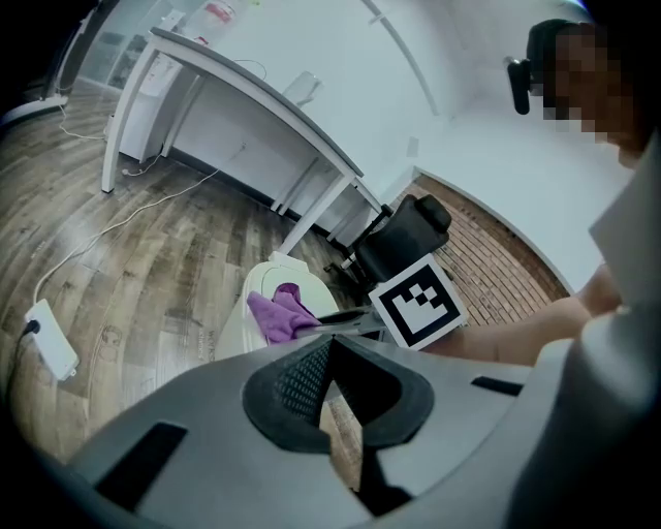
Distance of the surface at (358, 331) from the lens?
Close to 14.2 cm.
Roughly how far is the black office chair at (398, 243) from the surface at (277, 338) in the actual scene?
Roughly 120.1 cm.
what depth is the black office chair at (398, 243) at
I'd estimate 120.3 cm.
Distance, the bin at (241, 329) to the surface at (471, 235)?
166.7 cm
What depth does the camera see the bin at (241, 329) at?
I'd estimate 21.8 cm.
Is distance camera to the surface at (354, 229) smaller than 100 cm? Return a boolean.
false
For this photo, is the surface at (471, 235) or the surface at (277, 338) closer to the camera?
The surface at (277, 338) is closer.
